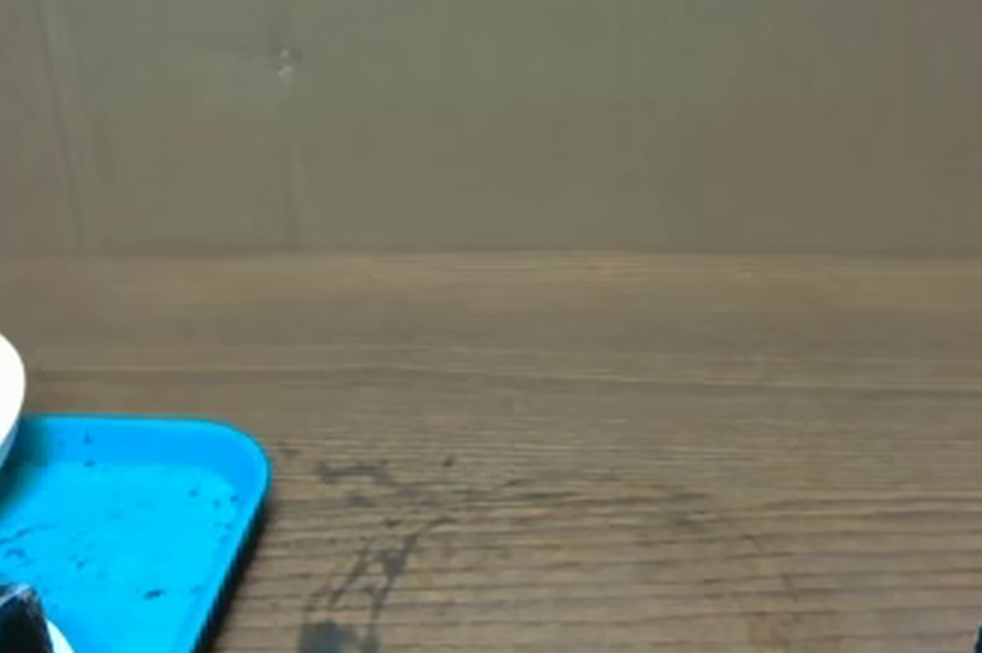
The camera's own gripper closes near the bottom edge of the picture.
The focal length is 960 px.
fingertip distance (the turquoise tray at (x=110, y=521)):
340 millimetres
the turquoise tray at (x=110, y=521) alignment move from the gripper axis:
162 millimetres left and 177 millimetres down
